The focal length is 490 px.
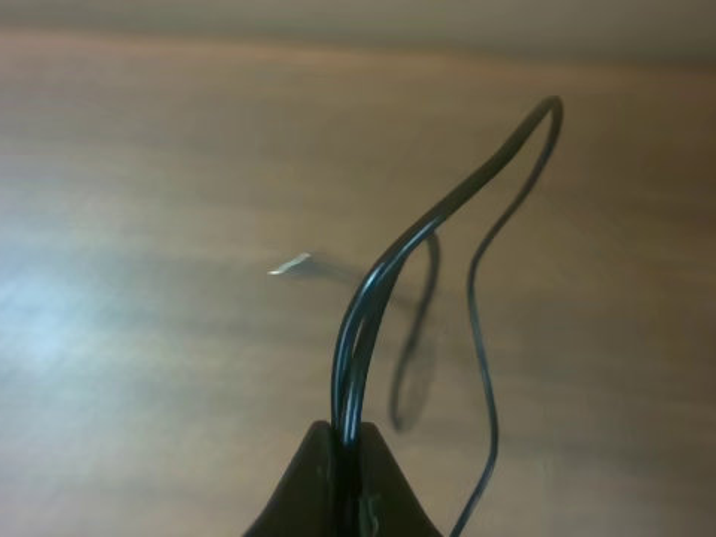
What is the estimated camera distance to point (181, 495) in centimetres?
29.0

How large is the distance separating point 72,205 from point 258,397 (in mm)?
193

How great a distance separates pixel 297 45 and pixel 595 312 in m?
0.295

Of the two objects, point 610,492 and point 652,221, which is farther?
point 652,221

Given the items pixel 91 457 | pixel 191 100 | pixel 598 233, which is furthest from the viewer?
pixel 191 100

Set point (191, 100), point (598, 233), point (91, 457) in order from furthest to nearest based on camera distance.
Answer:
1. point (191, 100)
2. point (598, 233)
3. point (91, 457)

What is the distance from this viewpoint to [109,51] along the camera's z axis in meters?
0.374

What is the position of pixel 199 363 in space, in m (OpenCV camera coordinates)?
(-0.103, 0.061, 0.311)

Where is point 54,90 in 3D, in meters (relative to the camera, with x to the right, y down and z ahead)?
(-0.235, -0.138, 0.364)

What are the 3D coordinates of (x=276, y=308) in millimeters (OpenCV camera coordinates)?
(-54, 26, 322)

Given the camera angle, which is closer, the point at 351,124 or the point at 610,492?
the point at 610,492

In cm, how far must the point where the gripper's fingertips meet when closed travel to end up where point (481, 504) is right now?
23.7

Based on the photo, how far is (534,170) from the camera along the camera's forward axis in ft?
1.155

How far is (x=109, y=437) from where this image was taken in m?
0.298

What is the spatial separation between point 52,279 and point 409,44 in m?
0.313

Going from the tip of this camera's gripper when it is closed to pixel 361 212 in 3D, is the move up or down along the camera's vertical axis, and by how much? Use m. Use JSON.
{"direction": "up", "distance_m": 0.074}

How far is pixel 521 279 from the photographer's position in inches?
12.99

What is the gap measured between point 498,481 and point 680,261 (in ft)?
0.641

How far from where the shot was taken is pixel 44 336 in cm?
31.4

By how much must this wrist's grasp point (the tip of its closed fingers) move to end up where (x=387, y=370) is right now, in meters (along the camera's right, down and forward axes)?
(0.021, 0.031, 0.217)

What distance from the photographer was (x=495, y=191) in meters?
0.347

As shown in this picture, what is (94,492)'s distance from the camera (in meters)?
0.289

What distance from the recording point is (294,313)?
12.63 inches

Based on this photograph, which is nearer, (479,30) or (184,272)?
(184,272)

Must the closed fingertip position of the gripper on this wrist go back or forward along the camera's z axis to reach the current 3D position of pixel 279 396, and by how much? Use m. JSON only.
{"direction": "forward", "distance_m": 0.212}

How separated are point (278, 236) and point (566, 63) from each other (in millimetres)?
260
